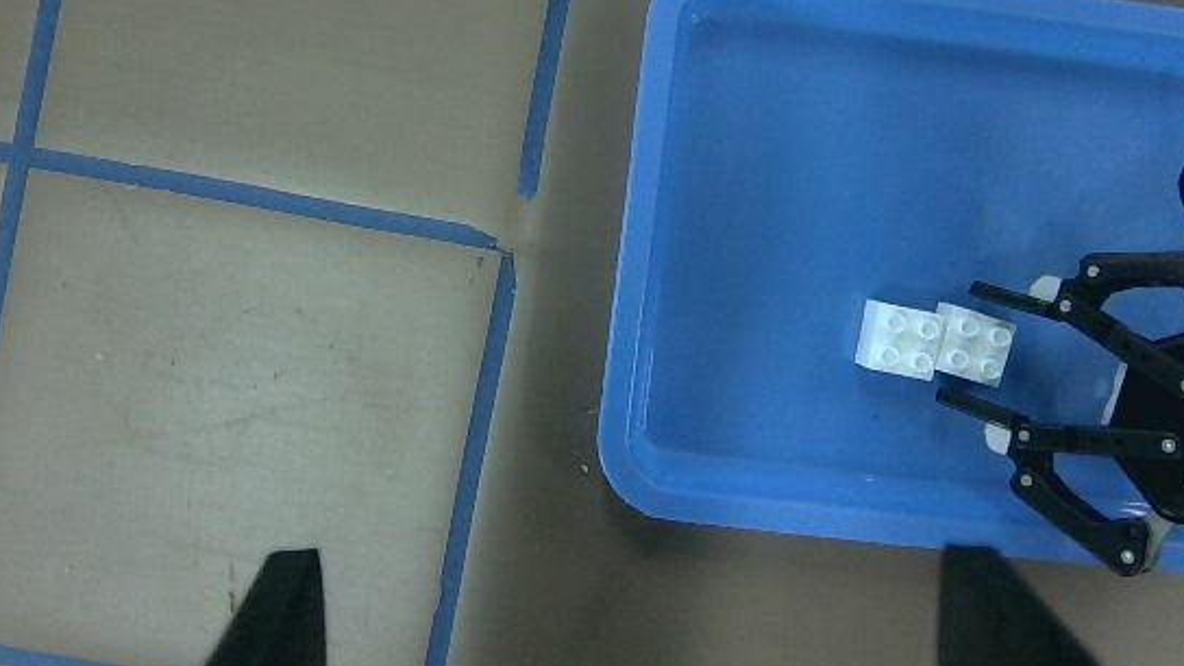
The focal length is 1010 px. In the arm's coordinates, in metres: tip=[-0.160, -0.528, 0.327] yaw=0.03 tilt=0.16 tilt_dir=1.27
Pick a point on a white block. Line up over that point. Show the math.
White block: pixel (897, 342)
Spot straight below the gripper: (555, 341)
Offset right in the picture ≈ 0.162 m
Offset up in the picture ≈ -0.003 m
Picture right, in the arm's axes = (cos(yaw), sin(yaw)) = (cos(0.03), sin(0.03)) = (1.000, 0.030)
Picture up, in the arm's axes = (-sin(yaw), cos(yaw)) = (-0.030, 1.000)
Move = offset right × picture right + offset up × picture up = 0.162 × (1.000, 0.030) + (-0.003) × (-0.030, 1.000) = (0.162, 0.002) m
Target = tip + move = (-0.160, -0.528) + (0.162, 0.002) = (0.002, -0.526) m
Distance to move = √(0.162² + 0.002²) = 0.162 m
Already lined up (within 0.02 m)? 0.162 ≥ 0.02, so no
